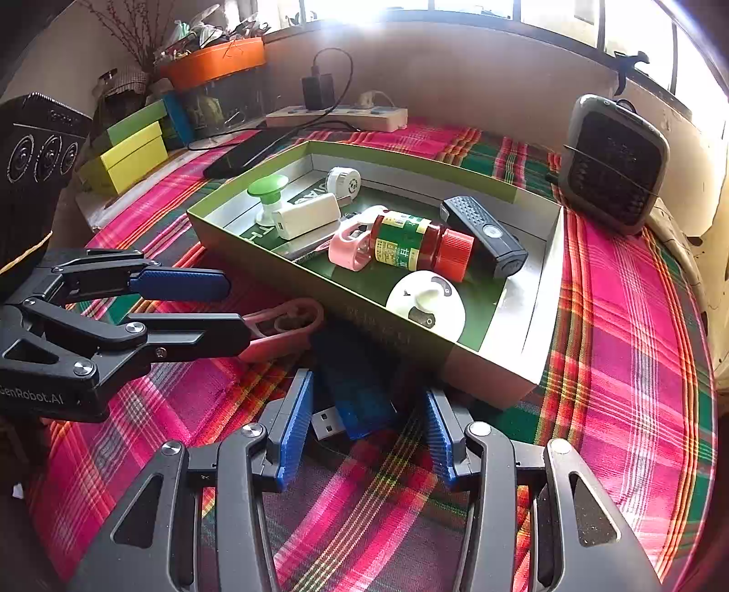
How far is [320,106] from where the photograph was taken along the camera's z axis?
387 millimetres

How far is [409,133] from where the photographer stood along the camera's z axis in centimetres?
34.7

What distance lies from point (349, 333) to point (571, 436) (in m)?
0.127

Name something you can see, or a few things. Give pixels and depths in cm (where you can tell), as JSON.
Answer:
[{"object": "small grey heater", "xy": [613, 164]}, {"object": "red-capped jar", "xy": [418, 243], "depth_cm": 14.5}, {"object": "green-rimmed cardboard box", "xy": [496, 368], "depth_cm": 9.4}, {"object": "blue USB stick", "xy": [355, 396], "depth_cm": 11.3}, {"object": "pink clip", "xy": [284, 327], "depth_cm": 14.0}, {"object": "black remote", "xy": [483, 234], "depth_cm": 15.5}]

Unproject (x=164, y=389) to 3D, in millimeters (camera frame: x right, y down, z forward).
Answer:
(-115, 49, 128)

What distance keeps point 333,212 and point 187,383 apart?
14.2 cm

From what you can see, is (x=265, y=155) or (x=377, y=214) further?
(x=265, y=155)

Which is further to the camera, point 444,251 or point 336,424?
point 444,251

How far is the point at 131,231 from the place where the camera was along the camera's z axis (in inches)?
9.77

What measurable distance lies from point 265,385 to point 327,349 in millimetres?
38

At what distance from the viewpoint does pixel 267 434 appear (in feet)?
0.253

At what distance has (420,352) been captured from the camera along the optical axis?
0.117 m

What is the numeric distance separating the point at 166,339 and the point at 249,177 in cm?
18.0

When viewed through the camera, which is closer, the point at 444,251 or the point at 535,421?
the point at 535,421

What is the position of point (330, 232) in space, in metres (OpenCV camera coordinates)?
(-0.021, -0.048, 0.179)

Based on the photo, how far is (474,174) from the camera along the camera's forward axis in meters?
0.183

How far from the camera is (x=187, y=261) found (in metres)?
0.195

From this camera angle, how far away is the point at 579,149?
0.602 ft
